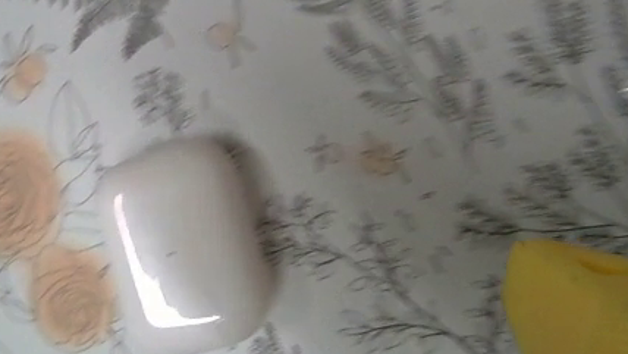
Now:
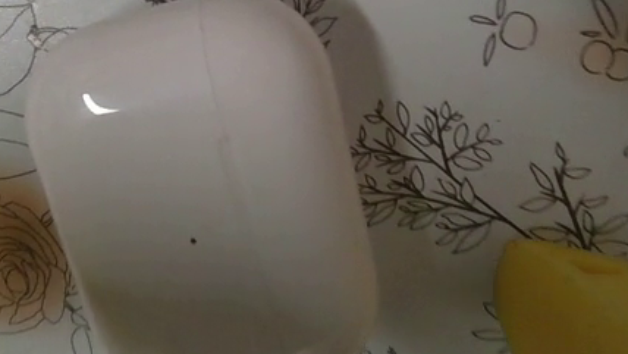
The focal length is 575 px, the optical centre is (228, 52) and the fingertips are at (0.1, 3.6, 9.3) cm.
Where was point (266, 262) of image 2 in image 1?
[205, 264]
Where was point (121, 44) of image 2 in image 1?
[138, 165]
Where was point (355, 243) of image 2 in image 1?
[252, 256]
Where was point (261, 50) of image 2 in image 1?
[199, 163]
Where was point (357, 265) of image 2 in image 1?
[253, 268]
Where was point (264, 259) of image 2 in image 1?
[204, 262]
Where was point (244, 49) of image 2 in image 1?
[191, 162]
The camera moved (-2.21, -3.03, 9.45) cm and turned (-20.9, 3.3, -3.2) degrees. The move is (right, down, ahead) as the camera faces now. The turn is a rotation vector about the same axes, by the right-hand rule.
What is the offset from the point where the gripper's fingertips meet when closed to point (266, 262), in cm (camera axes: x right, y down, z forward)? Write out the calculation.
In image 1: (205, 264)
Lens distortion: small
Without the rotation = (205, 264) rotated by (20.9, -3.3, 3.2) degrees = (168, 43)
Parallax in y = 43 - 262 = -219 px
Pixels from centre = 43 - 52 = -9 px
Depth = (focal length · move down - pixels from centre · move ahead) / parallax = (575 · (-3.03) - (-9) · 9.45) / (-219) = (-1742.25 - (-85.05)) / (-219) = -1657.2 / (-219) = 7.6 cm
Right of the camera = (x - centre x) · depth / focal length = (266 - 228) · 7.6 / 575 = 0.5 cm
Down from the camera = (y - centre y) · depth / focal length = (262 - 52) · 7.6 / 575 = 2.8 cm
From the fingertips = (right, down, depth) - fingertips = (0.5, 2.8, 7.6) - (0.1, 3.6, 9.3) = (0.4, -0.8, -1.7) cm
Between the fingers? maybe
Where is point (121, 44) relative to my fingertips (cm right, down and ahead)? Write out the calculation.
In image 1: (138, 165)
Lens distortion: small
Without the rotation = (138, 165) rotated by (20.9, -3.3, 3.2) degrees = (103, -53)
Parallax in y = -53 - 44 = -97 px
Pixels from centre = -53 - 52 = -105 px
Depth = (focal length · move down - pixels from centre · move ahead) / parallax = (575 · (-3.03) - (-105) · 9.45) / (-97) = (-1742.25 - (-992.25)) / (-97) = -750 / (-97) = 7.7 cm
Right of the camera = (x - centre x) · depth / focal length = (121 - 228) · 7.7 / 575 = -1.4 cm
Down from the camera = (y - centre y) · depth / focal length = (44 - 52) · 7.7 / 575 = -0.1 cm
From the fingertips = (right, down, depth) - fingertips = (-1.4, -0.1, 7.7) - (0.1, 3.6, 9.3) = (-1.5, -3.7, -1.6) cm
Between the fingers? no
